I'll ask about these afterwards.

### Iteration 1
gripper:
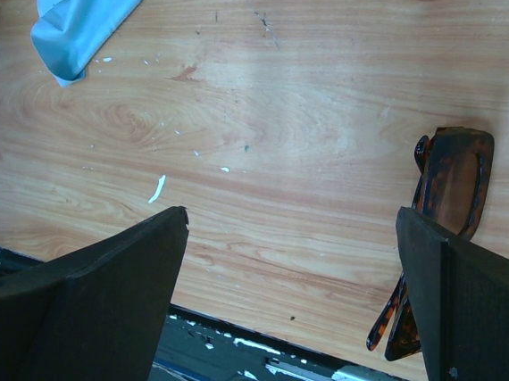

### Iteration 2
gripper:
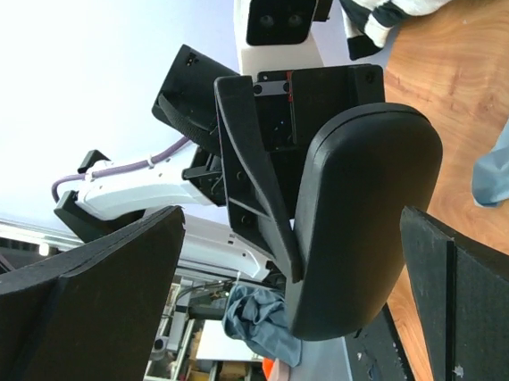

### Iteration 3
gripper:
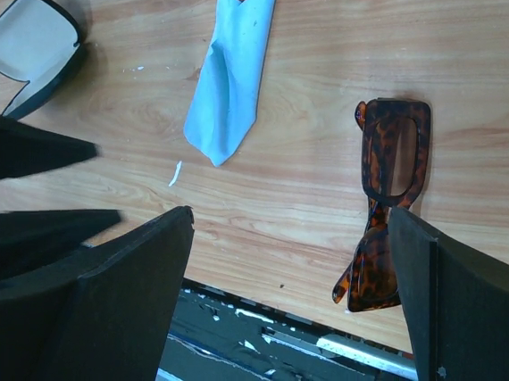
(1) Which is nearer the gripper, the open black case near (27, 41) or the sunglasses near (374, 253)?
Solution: Closest is the sunglasses.
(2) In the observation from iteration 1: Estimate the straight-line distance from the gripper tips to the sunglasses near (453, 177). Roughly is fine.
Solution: Something like 9 cm.
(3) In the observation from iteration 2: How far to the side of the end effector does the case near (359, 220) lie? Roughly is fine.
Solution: About 3 cm to the right.
